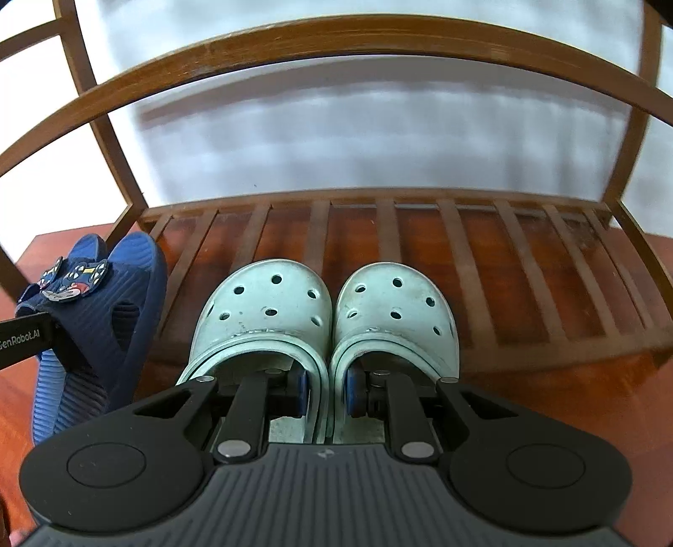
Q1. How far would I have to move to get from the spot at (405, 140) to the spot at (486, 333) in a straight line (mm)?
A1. Around 221 millimetres.

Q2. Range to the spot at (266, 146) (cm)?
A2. 33.7 centimetres.

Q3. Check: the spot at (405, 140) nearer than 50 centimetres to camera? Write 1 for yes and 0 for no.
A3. 1

